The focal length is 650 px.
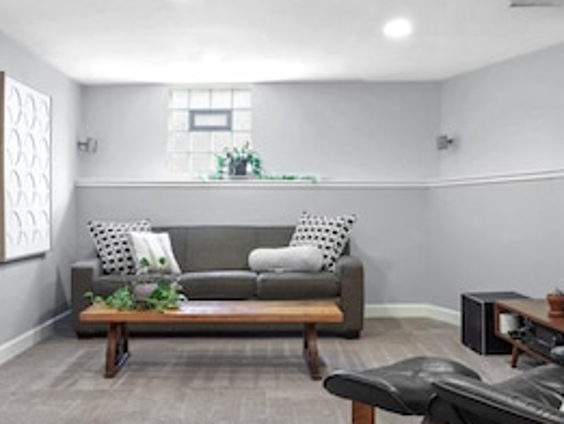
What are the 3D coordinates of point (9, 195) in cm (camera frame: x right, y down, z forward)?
(-185, -11, 425)

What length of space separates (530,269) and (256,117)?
2788 millimetres

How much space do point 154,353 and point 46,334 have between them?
1.05m

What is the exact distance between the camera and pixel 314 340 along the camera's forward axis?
4.06 m

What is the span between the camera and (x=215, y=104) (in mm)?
6315

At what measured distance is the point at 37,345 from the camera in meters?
4.71

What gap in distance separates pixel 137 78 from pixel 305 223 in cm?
203

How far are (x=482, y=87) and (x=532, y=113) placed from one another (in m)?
0.64

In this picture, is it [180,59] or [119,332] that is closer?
[119,332]

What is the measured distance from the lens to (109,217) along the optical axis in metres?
6.05

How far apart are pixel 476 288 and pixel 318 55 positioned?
2373mm

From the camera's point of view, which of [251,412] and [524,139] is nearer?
[251,412]

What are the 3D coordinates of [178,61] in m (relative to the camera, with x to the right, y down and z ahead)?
(-0.86, -1.22, 5.22)

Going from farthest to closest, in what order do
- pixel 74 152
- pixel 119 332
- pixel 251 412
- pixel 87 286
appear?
pixel 74 152, pixel 87 286, pixel 119 332, pixel 251 412

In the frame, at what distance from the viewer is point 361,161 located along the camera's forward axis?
6.28 meters

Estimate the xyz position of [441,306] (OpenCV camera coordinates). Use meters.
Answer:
(1.45, 0.87, 6.07)

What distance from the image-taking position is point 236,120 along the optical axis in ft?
20.7

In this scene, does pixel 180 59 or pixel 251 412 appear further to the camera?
pixel 180 59

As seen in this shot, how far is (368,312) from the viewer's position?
6129 millimetres

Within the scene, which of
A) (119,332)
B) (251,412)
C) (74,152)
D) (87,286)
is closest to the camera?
(251,412)

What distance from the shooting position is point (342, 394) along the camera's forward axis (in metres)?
2.36

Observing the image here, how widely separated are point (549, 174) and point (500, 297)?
0.96m

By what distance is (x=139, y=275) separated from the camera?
516cm
